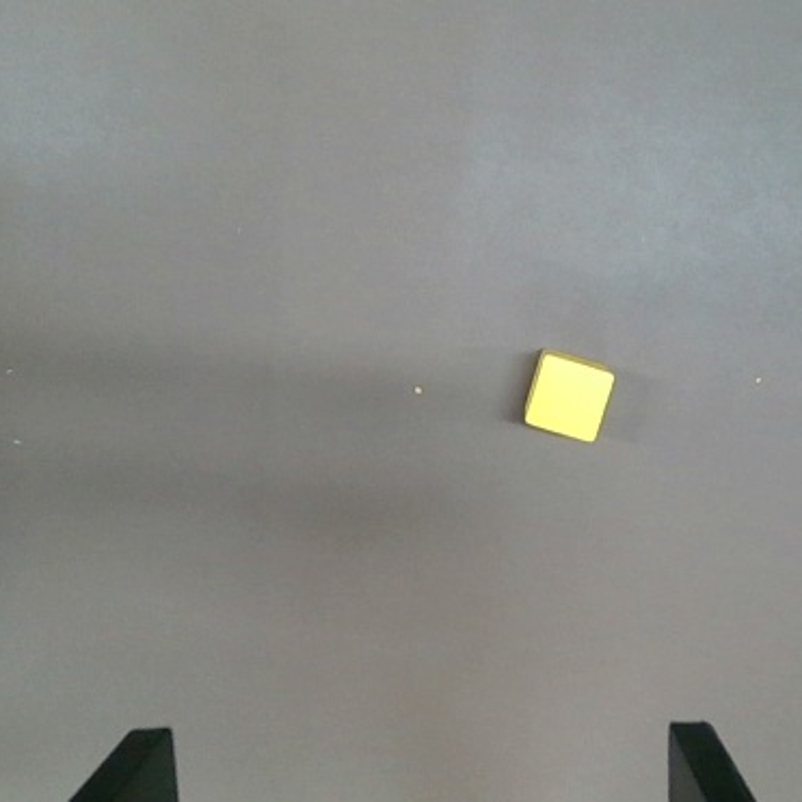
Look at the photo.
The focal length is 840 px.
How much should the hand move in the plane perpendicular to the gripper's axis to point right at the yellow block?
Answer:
right by 2.9 inches / up by 1.4 inches
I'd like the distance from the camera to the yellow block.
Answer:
approx. 22.5 inches
